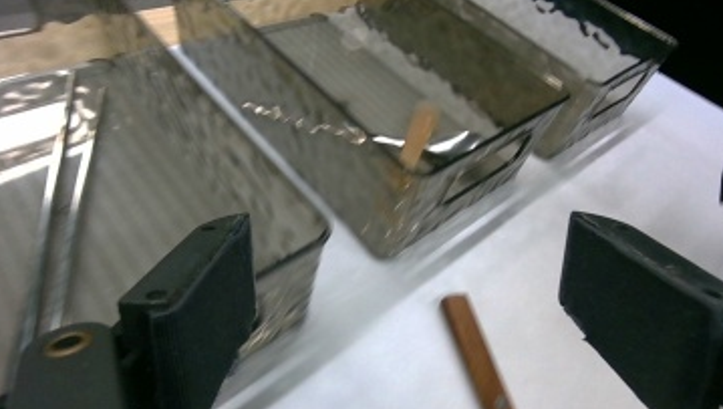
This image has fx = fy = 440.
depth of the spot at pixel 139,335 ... 0.064 meters
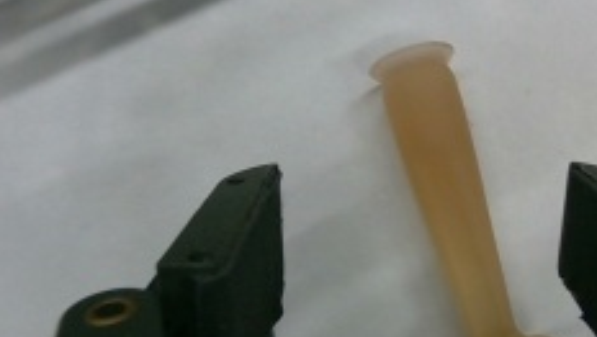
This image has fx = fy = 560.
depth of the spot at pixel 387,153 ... 0.139 meters
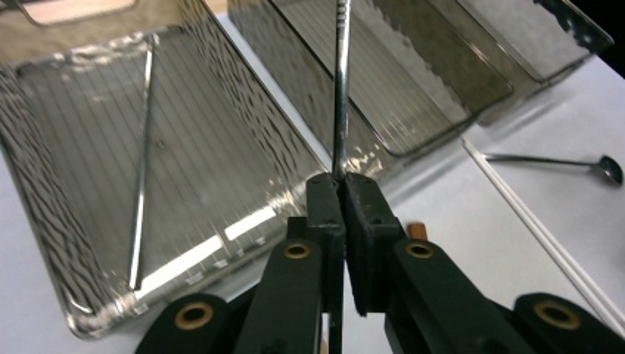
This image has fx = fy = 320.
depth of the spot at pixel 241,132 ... 0.292 meters
